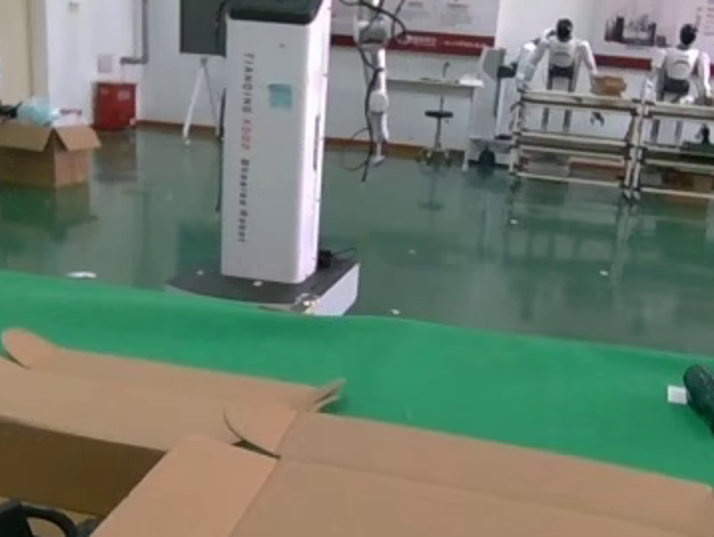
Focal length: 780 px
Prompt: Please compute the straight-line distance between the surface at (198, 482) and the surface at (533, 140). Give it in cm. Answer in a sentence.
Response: Measured in 3D, the distance from the surface at (198, 482) to the surface at (533, 140) is 595.7 centimeters.

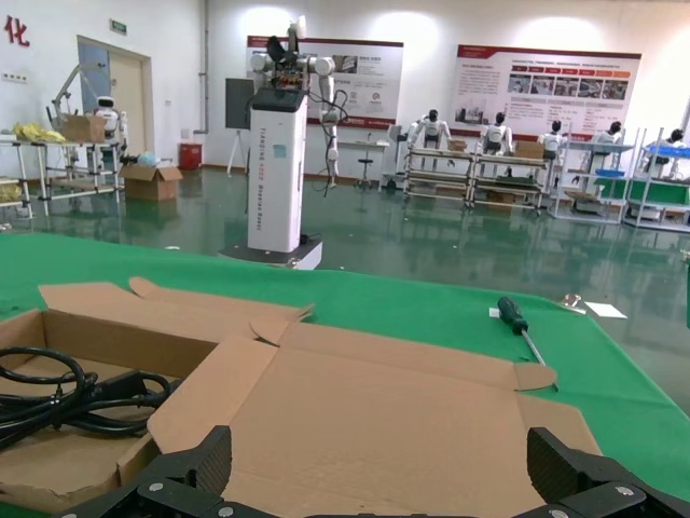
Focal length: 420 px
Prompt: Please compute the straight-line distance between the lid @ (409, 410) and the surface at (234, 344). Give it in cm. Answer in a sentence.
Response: Measured in 3D, the distance from the lid @ (409, 410) to the surface at (234, 344) is 18.2 centimeters.

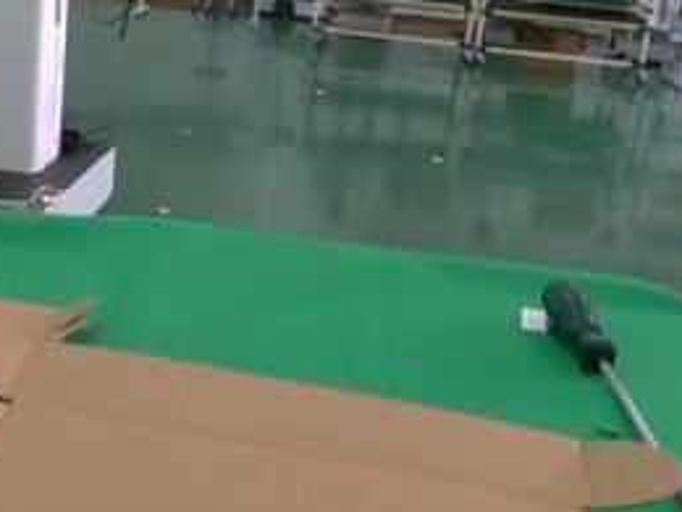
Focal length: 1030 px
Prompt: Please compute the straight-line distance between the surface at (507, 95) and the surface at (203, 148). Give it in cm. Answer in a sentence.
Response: Measured in 3D, the distance from the surface at (507, 95) to the surface at (203, 148) is 197.8 centimeters.

